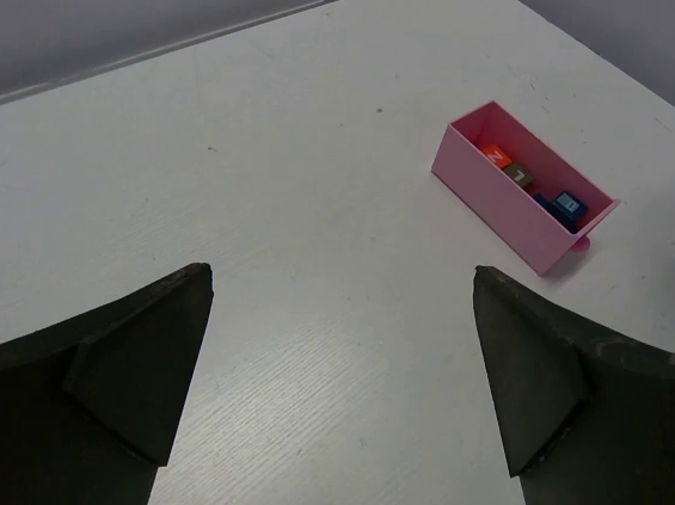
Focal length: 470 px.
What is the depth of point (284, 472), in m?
0.341
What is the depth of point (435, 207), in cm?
50.3
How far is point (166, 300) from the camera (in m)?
0.116
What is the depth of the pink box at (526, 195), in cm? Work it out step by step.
Real size ≈ 17.8 cm
Edge pixels: (446, 132), (588, 245)
Size in the image = √((588 − 446)² + (245 − 132)²) = 181 px
Distance from the camera = focal length × real size / size in the image = 470 × 17.8 / 181 = 46.2 cm
